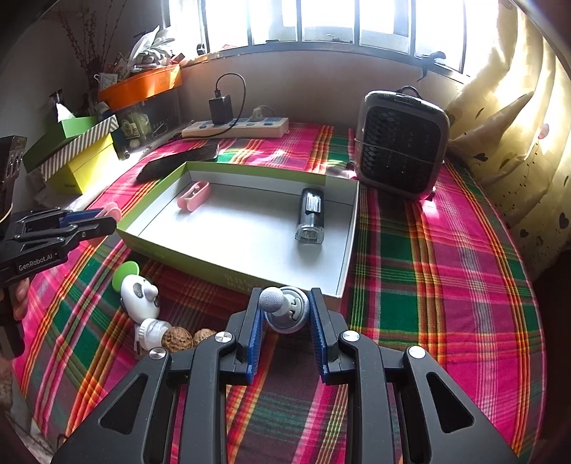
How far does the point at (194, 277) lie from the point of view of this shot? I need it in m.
Approx. 0.193 m
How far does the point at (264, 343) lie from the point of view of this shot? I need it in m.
Approx. 0.151 m
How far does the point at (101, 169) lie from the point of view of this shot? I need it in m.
Approx. 0.387 m
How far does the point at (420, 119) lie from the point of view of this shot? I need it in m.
Approx. 0.184 m
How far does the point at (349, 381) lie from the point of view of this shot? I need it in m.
Approx. 0.066 m
